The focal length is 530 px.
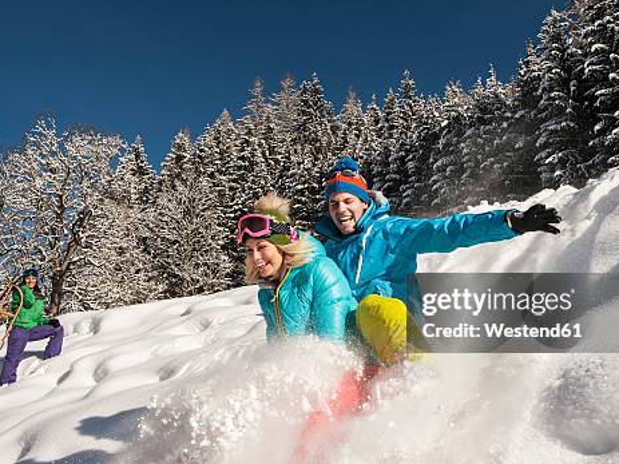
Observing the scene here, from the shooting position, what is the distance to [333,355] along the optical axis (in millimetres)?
2585

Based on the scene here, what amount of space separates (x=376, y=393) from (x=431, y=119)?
103ft

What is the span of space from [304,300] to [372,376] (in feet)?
1.74

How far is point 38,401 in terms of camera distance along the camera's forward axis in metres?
5.39

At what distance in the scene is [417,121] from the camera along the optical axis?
33352mm

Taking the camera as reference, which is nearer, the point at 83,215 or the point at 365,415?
the point at 365,415

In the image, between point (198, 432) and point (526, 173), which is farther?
point (526, 173)

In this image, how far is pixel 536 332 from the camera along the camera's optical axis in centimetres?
300

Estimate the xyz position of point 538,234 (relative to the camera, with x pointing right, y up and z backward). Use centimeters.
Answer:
(238, -3, -541)

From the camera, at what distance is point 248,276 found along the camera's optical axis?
3.10 meters

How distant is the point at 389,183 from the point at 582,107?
13.2 metres

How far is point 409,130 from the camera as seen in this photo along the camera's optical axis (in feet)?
118

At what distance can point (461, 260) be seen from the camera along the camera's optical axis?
5.89 meters

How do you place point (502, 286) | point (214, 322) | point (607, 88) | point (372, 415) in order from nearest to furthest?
point (372, 415), point (502, 286), point (214, 322), point (607, 88)

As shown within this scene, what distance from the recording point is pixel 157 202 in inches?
1377

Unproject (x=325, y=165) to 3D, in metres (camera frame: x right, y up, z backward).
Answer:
(1.12, 4.60, -36.25)

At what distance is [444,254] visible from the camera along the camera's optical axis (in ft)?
20.7

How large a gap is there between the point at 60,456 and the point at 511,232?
3.23 meters

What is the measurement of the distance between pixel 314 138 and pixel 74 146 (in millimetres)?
27034

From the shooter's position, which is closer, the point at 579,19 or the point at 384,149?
the point at 579,19

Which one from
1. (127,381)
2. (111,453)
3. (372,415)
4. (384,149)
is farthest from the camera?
(384,149)

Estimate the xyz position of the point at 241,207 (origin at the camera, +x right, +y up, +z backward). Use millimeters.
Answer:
(-5090, 1822, -39992)

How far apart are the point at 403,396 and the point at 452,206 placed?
25909 mm
